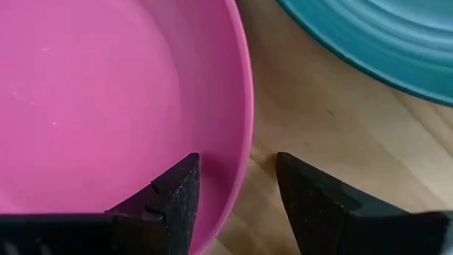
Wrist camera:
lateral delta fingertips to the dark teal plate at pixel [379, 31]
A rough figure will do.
right 2 in
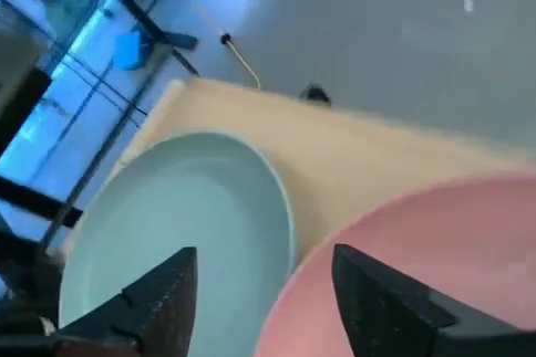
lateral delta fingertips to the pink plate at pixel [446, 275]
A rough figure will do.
right 3 in
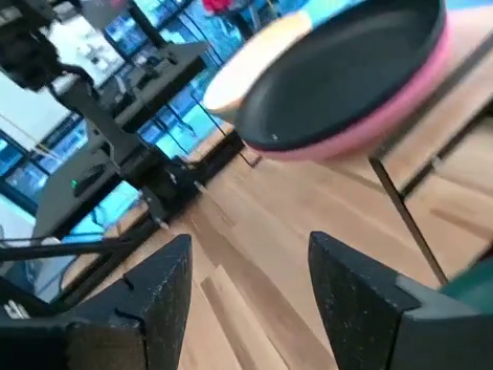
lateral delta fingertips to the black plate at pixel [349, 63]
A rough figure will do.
right 4 in
